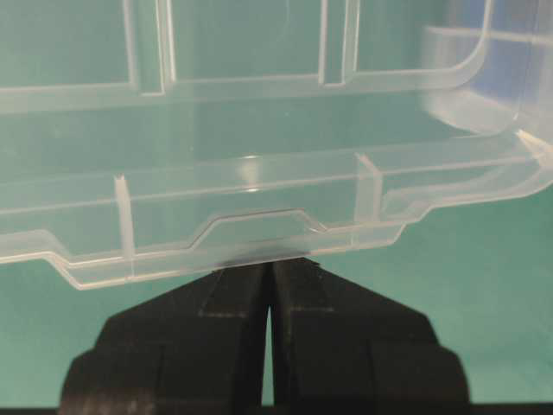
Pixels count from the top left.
Prompt: Work out how far the surface at (483, 367) is from the camera's viewpoint. Answer in cm.
Response: 35.1 centimeters

Prompt: Between the surface at (421, 302) and the surface at (457, 322), what's the distance in cm?
Response: 3.0 centimeters

Prompt: For this image, determine the depth of the surface at (396, 286). Answer in cm.
Response: 31.9 centimeters

Prompt: Find the distance between the surface at (551, 376) and the camera. Answer in cm.
Response: 36.3 centimeters

Prompt: What's the distance from my viewpoint to the surface at (457, 322) in cm?
Response: 33.6 centimeters

Prompt: How much distance separates the camera from the surface at (421, 302) in cm?
Response: 32.6 centimeters

Prompt: The surface at (416, 290): less than 10 centimeters from camera?
Response: no

Prompt: Depth to the surface at (490, 350), please. Answer in cm.
Response: 34.8 centimeters

